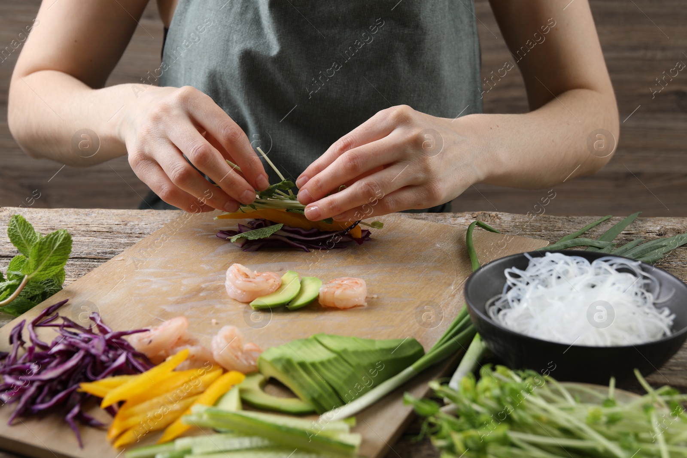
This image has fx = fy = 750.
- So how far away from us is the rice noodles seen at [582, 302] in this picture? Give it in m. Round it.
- 0.49 metres.
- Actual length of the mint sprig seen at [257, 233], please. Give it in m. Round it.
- 0.05 metres.
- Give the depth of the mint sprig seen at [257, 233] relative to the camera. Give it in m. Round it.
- 0.67 metres.
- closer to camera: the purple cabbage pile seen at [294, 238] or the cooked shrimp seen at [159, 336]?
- The cooked shrimp.
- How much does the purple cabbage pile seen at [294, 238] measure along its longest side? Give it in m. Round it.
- 0.14 metres.
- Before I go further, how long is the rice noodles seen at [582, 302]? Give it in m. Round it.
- 0.12 metres.
